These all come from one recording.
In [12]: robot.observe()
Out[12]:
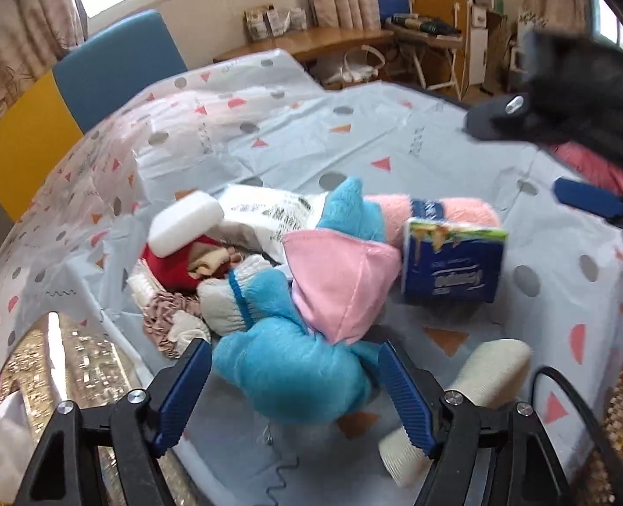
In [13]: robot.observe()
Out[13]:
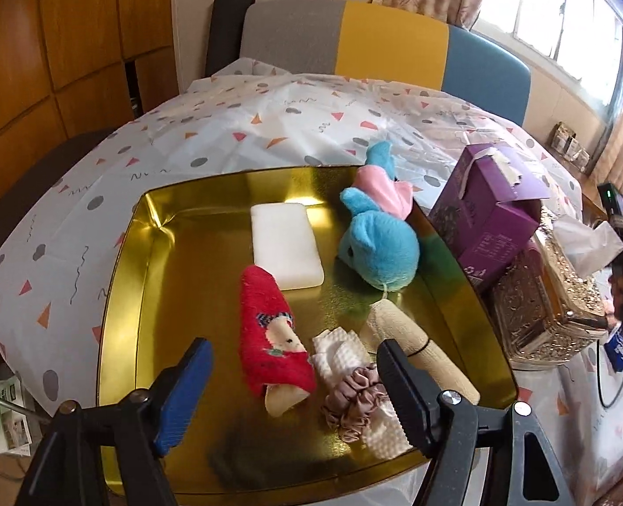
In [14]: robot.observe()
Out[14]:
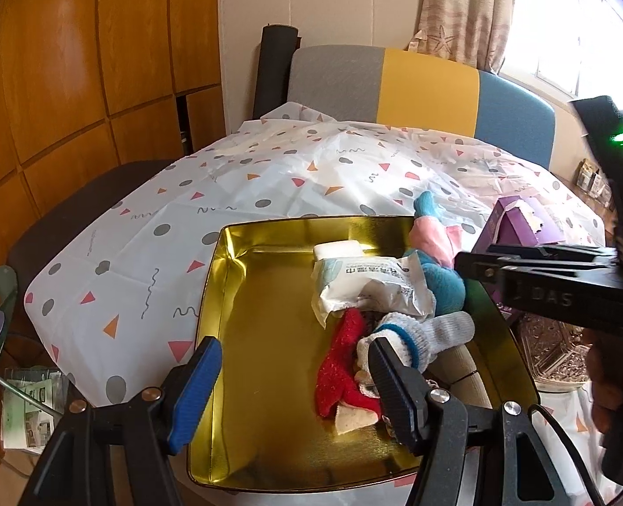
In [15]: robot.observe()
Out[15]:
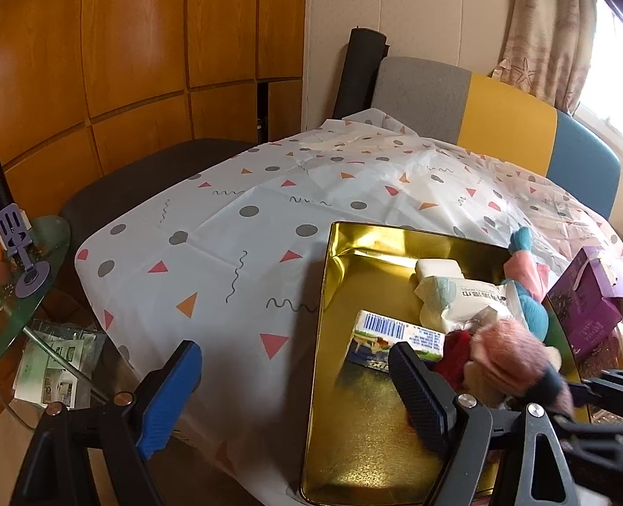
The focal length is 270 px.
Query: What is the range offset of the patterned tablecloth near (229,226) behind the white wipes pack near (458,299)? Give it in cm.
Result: About 17.6 centimetres
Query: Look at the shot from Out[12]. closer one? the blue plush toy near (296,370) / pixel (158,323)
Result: The blue plush toy near (296,370)
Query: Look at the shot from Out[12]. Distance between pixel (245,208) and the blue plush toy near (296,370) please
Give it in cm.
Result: About 15.3 centimetres
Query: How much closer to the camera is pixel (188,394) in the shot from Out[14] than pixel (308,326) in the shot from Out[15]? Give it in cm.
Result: 18.1 centimetres
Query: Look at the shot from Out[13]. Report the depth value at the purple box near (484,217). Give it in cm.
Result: About 18.8 centimetres
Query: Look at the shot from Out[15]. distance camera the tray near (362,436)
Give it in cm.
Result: About 17.2 centimetres
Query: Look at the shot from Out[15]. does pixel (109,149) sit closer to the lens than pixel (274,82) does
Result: Yes
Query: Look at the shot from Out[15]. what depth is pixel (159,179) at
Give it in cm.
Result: About 53.4 centimetres
